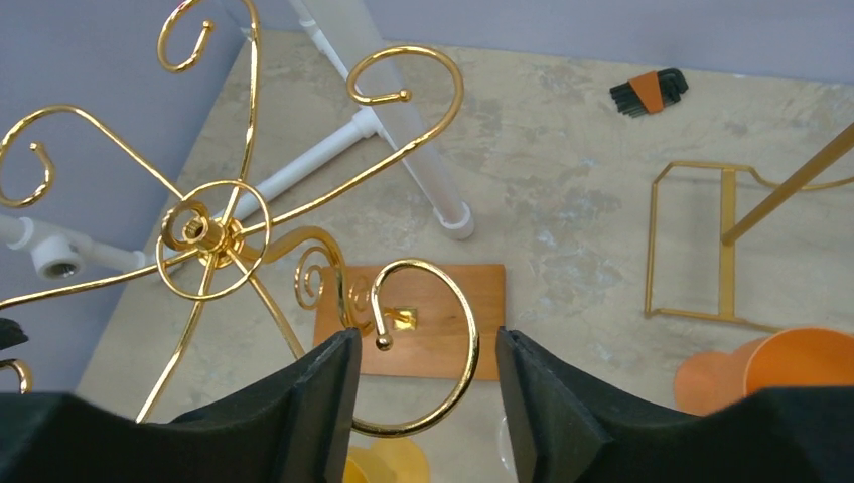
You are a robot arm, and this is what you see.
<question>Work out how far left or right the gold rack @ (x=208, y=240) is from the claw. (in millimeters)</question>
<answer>left 95 millimeters</answer>
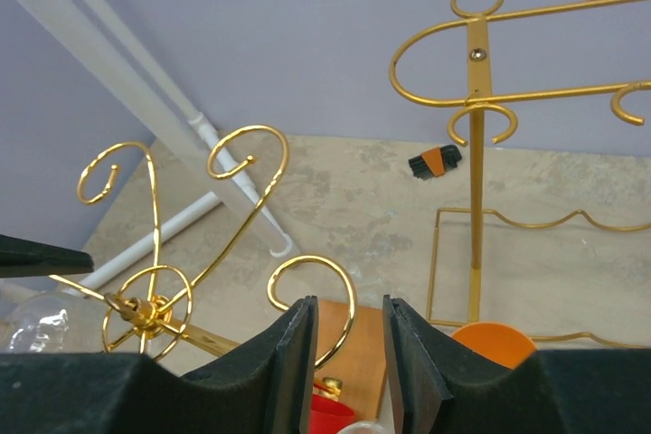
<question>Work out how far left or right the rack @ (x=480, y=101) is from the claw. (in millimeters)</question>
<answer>right 69 millimeters</answer>
